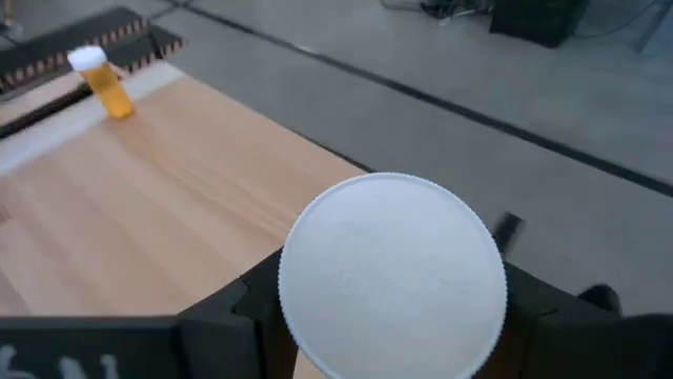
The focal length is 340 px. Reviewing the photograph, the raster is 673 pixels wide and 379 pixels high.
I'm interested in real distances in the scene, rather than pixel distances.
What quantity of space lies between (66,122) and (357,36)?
7.423 ft

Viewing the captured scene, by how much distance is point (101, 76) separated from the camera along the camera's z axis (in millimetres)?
295

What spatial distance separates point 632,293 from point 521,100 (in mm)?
1075

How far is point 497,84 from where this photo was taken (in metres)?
1.927

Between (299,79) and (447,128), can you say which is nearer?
(447,128)

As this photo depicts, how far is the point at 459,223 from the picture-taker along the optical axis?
7.2cm

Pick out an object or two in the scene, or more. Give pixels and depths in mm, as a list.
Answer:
- white cap [391,276]: 66 mm

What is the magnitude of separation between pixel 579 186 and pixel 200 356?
5.736ft

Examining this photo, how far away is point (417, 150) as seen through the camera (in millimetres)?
1627

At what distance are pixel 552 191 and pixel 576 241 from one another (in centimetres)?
24.6

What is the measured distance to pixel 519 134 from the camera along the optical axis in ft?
5.469

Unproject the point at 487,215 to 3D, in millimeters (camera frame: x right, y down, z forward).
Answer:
(590, 96, 1387)

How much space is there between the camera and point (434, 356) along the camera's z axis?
6.2 cm

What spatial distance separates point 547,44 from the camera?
207.4cm

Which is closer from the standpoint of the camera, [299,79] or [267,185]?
[267,185]

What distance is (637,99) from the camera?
180.6 centimetres

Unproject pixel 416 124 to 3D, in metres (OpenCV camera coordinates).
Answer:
(0.379, -0.340, 1.736)

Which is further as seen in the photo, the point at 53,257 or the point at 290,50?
the point at 290,50
